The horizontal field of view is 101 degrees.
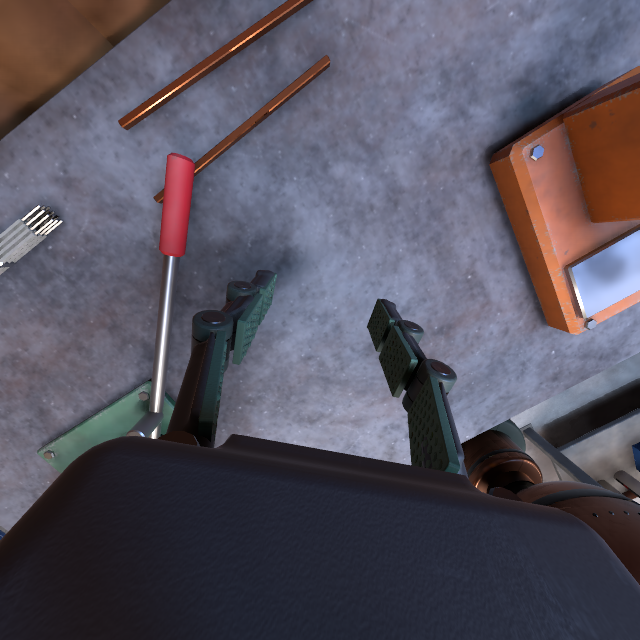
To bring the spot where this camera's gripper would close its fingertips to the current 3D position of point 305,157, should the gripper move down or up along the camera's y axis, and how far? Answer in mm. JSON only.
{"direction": "up", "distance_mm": 198}

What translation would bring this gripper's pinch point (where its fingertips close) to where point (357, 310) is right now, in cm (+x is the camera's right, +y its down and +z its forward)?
(5.2, -0.9, 21.4)

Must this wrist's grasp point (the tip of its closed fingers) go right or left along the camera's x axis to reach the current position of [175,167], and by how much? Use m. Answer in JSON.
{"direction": "left", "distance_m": 0.159}

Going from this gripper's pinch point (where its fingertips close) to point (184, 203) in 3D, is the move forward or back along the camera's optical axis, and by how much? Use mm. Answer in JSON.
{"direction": "forward", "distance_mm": 128}

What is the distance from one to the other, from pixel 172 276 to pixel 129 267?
0.274 ft

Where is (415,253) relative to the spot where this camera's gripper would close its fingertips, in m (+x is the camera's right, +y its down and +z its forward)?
(0.131, -0.088, 0.195)

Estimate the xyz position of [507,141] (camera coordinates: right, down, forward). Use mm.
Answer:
(238, -226, 332)

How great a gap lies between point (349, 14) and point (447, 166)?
0.198 metres

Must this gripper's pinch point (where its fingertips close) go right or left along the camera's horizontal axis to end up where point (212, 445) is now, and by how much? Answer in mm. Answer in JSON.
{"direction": "left", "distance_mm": 32}

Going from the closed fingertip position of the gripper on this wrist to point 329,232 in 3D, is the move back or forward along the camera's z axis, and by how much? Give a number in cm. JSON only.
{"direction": "forward", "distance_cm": 18.2}

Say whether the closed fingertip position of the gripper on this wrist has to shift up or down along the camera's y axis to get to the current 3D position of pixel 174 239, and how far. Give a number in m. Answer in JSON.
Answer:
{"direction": "up", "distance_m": 0.089}

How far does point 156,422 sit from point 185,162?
13.09 inches

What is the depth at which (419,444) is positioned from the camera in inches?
3.85

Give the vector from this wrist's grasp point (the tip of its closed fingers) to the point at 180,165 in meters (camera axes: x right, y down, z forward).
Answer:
(-0.153, -0.162, 0.112)

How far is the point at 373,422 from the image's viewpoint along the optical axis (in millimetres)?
441

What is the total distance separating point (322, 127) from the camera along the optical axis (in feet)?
1.043

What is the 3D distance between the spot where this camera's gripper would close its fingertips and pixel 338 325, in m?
0.221

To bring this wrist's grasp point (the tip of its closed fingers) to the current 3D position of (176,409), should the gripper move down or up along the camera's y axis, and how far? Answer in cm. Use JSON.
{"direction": "down", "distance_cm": 3.1}

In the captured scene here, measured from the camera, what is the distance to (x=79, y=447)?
41.1 centimetres

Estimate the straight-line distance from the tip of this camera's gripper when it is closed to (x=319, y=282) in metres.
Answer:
0.206
